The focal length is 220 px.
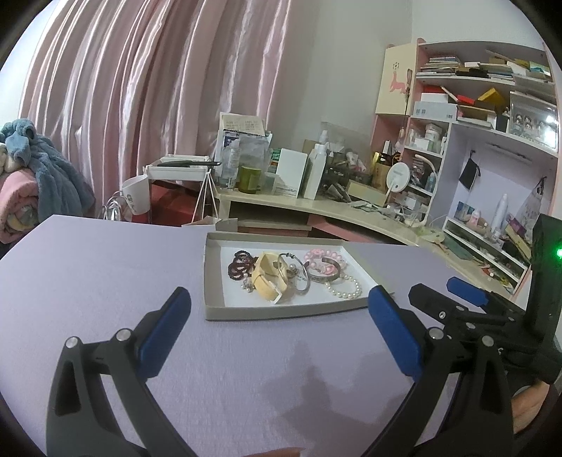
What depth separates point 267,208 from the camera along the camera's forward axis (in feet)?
2.969

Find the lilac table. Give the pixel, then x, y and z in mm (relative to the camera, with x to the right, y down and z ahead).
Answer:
(105,266), at (-279, 59, 257)

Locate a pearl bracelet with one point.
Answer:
[344, 288]

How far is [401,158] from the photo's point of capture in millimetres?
1013

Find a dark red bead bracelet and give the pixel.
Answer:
[238, 266]

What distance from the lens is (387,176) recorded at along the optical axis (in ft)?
3.524

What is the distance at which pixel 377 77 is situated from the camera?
106.3cm

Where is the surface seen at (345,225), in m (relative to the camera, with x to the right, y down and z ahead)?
(0.266, -0.019, 0.861)

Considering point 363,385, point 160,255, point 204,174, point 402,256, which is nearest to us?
point 363,385

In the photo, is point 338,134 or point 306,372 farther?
point 338,134

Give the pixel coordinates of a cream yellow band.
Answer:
(267, 278)

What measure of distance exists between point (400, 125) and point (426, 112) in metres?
0.265

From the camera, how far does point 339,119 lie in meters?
1.127

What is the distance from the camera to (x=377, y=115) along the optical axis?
1.166 m

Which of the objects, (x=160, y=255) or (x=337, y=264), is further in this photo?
(x=337, y=264)

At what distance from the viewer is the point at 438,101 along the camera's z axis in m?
0.772

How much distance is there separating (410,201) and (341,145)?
1.627 ft

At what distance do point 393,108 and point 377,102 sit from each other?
173 mm

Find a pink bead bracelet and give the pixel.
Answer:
(321, 255)

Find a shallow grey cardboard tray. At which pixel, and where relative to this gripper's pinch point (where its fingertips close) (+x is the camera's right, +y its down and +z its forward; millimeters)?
(210, 281), offset (-102, 41, 169)

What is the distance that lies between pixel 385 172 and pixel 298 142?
0.520 m

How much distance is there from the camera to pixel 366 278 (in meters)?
0.390

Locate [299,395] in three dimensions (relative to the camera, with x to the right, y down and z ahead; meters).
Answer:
(0.019, 0.165, 0.168)
